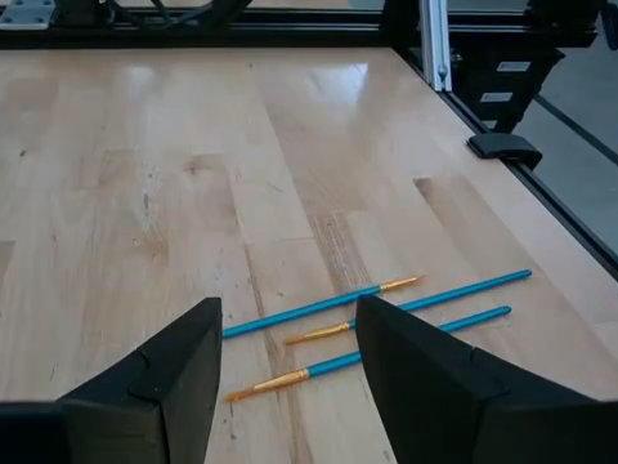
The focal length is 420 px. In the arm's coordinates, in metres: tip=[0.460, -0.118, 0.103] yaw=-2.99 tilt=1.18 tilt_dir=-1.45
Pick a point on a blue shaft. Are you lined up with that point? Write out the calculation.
Blue shaft: pixel (349, 360)
Where the gripper would land if lowered straight down: (254, 456)
Offset right in the image: about 0.049 m
Offset up in the image: about 0.046 m
Image right, in the arm's axes = (cos(yaw), sin(yaw)) = (cos(-2.99), sin(-2.99)) = (-0.989, -0.151)
Image up, in the arm's axes = (-sin(yaw), cos(yaw)) = (0.151, -0.989)
Move = offset right * image right + offset up * image up = 0.049 * (-0.989, -0.151) + 0.046 * (0.151, -0.989) = (-0.042, -0.053) m
Target = tip + move = (0.460, -0.118) + (-0.042, -0.053) = (0.418, -0.171) m
Distance to move = sqrt((-0.042)^2 + (-0.053)^2) = 0.068 m
Lined up (within 0.02 m)? 0.068 >= 0.02, so no
